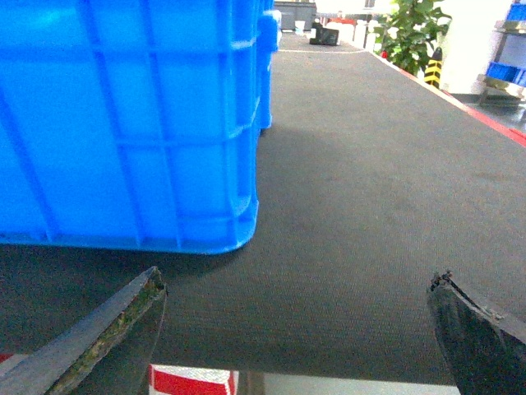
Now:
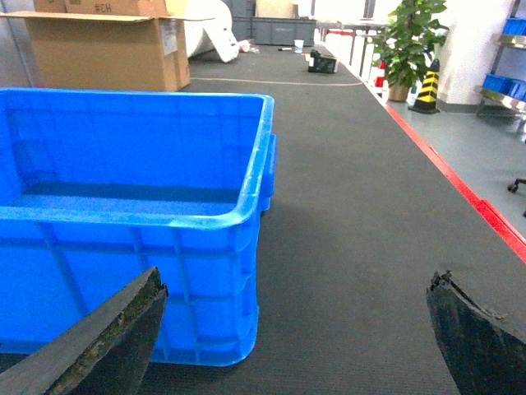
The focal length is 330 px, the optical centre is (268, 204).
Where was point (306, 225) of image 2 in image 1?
[312, 143]
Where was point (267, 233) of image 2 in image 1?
[268, 148]
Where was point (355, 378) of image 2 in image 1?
[383, 269]
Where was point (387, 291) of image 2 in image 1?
[413, 195]
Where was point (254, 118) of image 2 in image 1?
hidden
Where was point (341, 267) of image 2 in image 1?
[356, 174]
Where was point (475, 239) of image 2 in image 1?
[509, 156]
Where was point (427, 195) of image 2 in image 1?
[448, 125]
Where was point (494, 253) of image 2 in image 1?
out of view
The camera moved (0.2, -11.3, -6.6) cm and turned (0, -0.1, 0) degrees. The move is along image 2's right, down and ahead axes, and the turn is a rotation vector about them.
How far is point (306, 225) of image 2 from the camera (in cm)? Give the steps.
Same point in image 1: (312, 143)
Lens distortion: small
Without the rotation = (312, 143) rotated by (0, 0.1, 0) degrees = (313, 143)
Shift in y = 143 - 225 = -82 px
Pixels from centre = 143 - 204 = -61 px
Depth = (focal length * move down - pixels from centre * move ahead) / shift = (330 * (-11.3) - (-61) * (-6.6)) / (-82) = (-3729 - 402.6) / (-82) = -4131.6 / (-82) = 50.4 cm
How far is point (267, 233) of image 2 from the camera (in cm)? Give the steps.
Same point in image 1: (268, 148)
Lens distortion: small
Without the rotation = (268, 148) rotated by (0, 0.1, 0) degrees = (269, 148)
Shift in y = 148 - 233 = -85 px
Pixels from centre = 148 - 204 = -56 px
Depth = (focal length * move down - pixels from centre * move ahead) / shift = (330 * (-11.3) - (-56) * (-6.6)) / (-85) = (-3729 - 369.6) / (-85) = -4098.6 / (-85) = 48.2 cm
